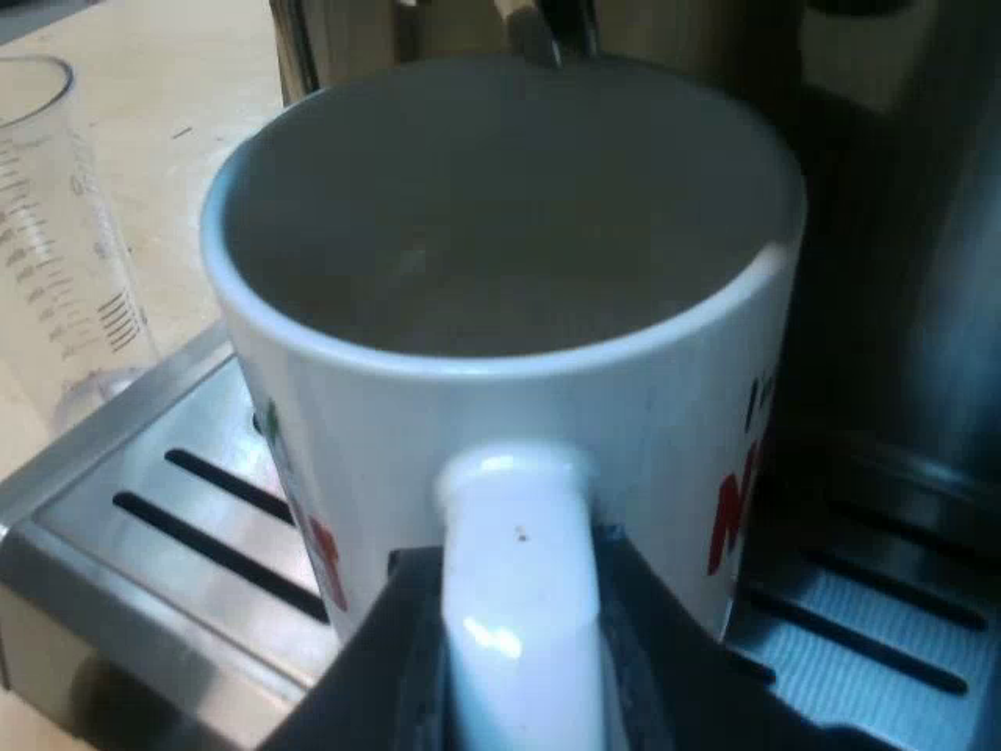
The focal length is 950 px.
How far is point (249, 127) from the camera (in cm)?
48.3
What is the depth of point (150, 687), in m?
0.189
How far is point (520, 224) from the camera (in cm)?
17.9
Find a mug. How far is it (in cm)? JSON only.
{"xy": [502, 277], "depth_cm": 18.5}
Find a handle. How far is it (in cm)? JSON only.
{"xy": [520, 579], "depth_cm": 9.7}
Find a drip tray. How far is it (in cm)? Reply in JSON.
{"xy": [165, 625], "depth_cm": 19.6}
